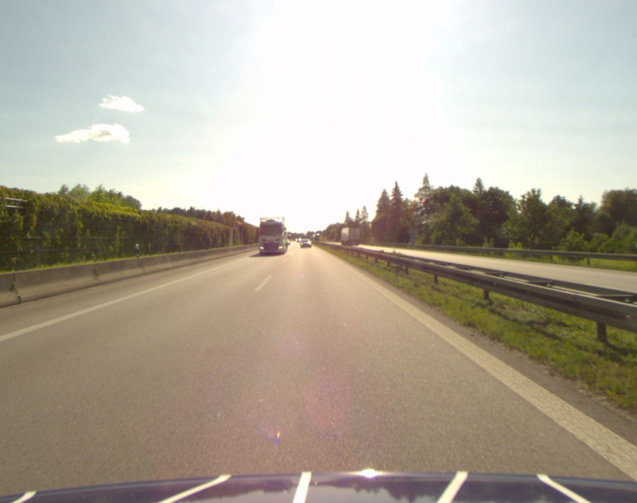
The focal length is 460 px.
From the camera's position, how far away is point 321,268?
23847 mm

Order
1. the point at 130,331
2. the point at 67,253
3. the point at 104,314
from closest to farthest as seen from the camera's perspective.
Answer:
the point at 130,331 < the point at 104,314 < the point at 67,253

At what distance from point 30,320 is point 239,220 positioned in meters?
58.6

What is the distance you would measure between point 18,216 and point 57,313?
606 cm

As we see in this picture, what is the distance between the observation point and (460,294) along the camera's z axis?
12.1m

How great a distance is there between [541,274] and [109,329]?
701 inches

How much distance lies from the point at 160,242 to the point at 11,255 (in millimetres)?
15448

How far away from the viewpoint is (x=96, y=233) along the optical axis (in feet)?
69.9

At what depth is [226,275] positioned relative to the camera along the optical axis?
21871mm

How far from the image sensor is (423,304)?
10.9 meters

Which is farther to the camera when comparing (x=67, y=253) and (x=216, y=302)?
(x=67, y=253)

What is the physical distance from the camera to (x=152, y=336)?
8199 mm

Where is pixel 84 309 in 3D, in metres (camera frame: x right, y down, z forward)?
(-6.15, 1.51, 11.90)

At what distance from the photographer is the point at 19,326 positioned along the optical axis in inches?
380

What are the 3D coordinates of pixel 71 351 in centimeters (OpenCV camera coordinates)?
(-396, 158, 728)

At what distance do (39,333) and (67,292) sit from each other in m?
6.82

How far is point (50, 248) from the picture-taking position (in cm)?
1717

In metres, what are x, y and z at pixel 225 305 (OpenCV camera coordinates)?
(-2.45, 1.38, 11.92)

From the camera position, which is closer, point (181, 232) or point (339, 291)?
point (339, 291)

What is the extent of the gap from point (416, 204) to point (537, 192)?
117 ft

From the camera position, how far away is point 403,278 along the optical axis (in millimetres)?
17089

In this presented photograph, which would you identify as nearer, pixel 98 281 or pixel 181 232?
pixel 98 281

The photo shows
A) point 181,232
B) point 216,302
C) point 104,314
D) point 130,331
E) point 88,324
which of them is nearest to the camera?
point 130,331
